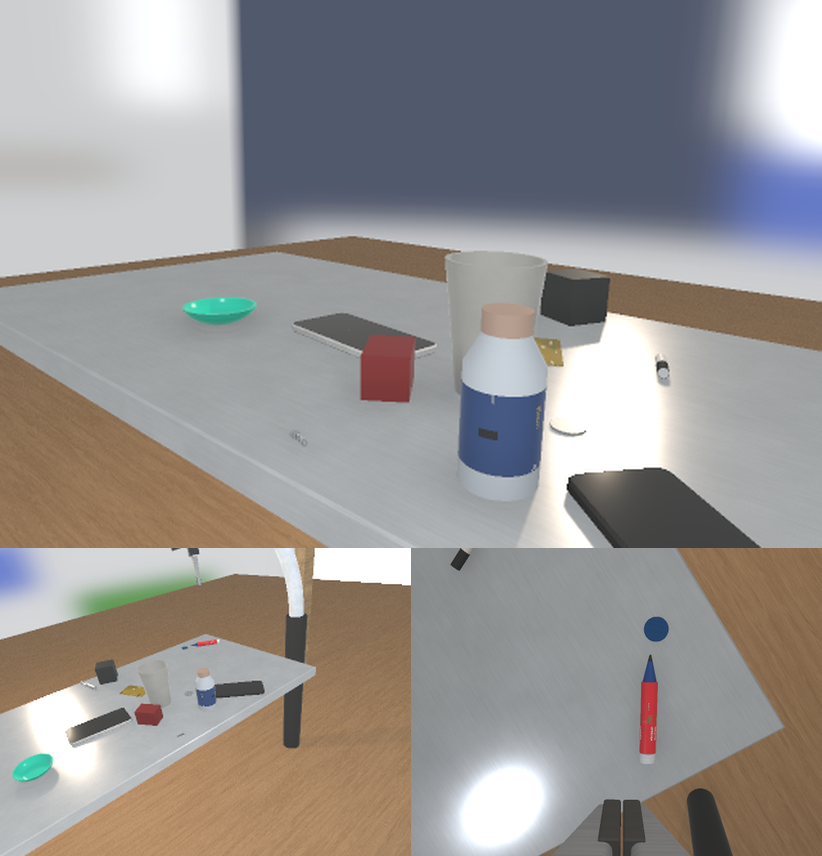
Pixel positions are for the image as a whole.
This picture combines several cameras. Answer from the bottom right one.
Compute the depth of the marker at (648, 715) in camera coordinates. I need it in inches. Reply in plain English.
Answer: Relative to the camera, the marker at (648, 715) sits at a depth of 12.9 in.
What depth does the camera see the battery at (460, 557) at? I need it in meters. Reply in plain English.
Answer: The battery at (460, 557) appears at a camera distance of 0.343 m.
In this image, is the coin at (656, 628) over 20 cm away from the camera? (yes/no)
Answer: Yes.
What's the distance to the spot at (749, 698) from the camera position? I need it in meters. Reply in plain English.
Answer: Measured from the camera, the spot at (749, 698) is 0.325 m away.
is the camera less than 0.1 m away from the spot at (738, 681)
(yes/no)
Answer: No.
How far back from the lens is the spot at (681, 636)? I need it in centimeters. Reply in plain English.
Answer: Looking through the camera, the spot at (681, 636) is about 32.8 cm away.
